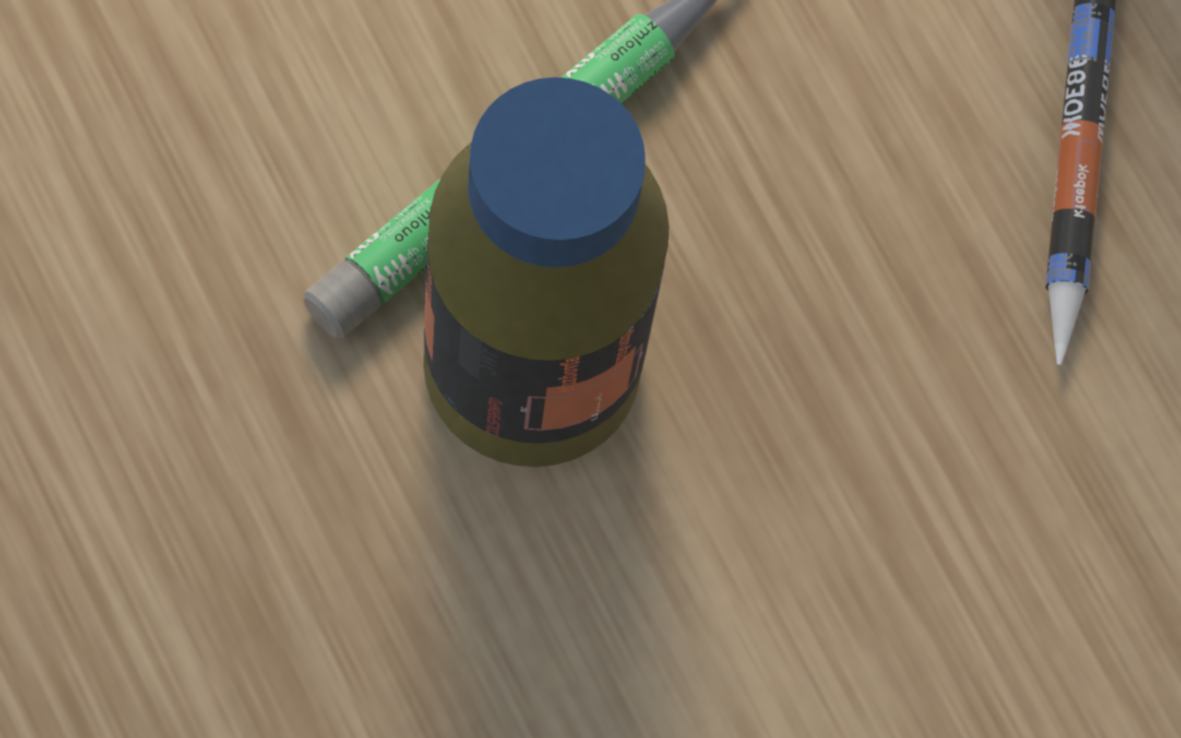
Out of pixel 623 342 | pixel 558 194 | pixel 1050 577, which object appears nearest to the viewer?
pixel 558 194

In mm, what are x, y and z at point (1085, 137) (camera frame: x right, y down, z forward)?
(100, -47, 724)

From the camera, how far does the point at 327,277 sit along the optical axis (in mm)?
703

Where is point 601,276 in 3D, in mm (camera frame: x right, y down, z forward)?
(2, -16, 626)

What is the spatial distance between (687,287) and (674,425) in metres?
0.029

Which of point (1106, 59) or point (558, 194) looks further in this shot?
point (1106, 59)

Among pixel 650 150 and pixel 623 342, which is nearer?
pixel 623 342

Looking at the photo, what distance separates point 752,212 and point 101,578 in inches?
5.88

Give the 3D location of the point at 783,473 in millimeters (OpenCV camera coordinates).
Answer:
(38, 21, 706)

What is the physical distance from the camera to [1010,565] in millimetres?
702

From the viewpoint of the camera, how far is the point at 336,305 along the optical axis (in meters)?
0.700

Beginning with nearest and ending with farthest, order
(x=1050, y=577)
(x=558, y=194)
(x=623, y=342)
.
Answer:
(x=558, y=194) → (x=623, y=342) → (x=1050, y=577)

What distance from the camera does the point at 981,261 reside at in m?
0.723

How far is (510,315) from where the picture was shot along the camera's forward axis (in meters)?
0.631

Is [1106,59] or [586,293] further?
[1106,59]

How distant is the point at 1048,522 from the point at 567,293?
130 millimetres

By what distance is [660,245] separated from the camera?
638 mm

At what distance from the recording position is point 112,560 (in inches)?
27.25

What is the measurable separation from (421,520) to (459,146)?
79 mm

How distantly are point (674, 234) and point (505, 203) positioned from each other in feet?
0.384

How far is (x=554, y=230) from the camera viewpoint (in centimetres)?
60.7

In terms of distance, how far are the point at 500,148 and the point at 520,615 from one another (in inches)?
4.63

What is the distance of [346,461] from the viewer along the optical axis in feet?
2.301
